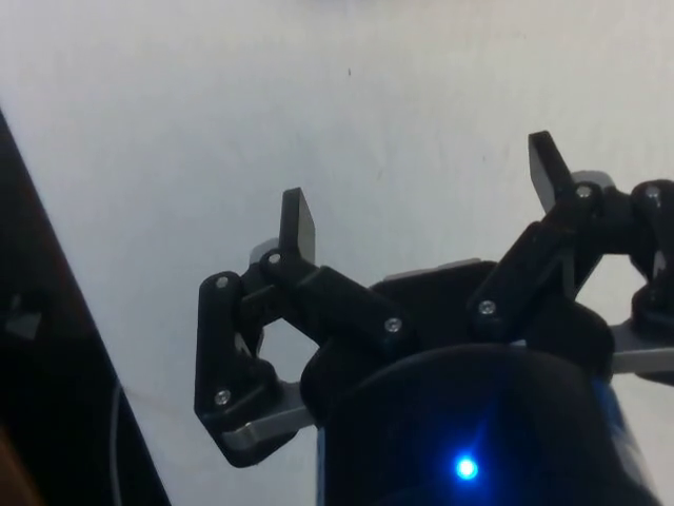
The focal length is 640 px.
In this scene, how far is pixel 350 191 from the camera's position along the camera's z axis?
1.724ft

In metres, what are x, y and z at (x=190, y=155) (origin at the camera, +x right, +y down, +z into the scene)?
(-0.122, -0.089, 0.524)

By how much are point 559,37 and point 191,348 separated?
1.402 feet

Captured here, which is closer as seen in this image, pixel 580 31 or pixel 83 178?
pixel 580 31

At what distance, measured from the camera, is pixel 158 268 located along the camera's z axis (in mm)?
587

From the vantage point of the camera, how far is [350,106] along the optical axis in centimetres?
48.8

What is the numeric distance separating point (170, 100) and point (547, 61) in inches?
11.13

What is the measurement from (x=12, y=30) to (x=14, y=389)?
152.9cm

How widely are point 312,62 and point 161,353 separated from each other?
1.085 feet

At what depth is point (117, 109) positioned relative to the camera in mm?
509

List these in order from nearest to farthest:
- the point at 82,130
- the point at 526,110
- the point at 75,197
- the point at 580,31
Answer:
the point at 580,31, the point at 526,110, the point at 82,130, the point at 75,197

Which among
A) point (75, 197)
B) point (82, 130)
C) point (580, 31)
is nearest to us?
point (580, 31)

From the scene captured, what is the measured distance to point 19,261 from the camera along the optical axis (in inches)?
60.51

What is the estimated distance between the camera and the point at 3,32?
1.592ft

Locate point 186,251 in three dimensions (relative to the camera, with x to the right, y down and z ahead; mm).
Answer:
(-136, -12, 574)

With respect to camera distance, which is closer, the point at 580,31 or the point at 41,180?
the point at 580,31

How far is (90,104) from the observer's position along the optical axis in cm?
50.9

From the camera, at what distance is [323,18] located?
457 millimetres

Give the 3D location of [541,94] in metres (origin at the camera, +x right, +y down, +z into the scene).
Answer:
(0.148, -0.124, 0.470)

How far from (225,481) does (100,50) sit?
1.575ft

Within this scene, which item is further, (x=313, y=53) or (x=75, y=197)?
(x=75, y=197)

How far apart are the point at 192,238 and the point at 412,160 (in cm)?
20.6

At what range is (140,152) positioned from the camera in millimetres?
526
